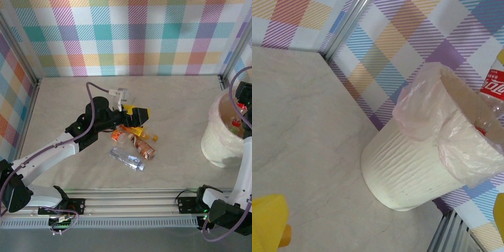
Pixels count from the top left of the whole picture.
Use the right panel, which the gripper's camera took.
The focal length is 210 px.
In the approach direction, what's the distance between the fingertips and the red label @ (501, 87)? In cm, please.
27.8
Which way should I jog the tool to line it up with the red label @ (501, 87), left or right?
right
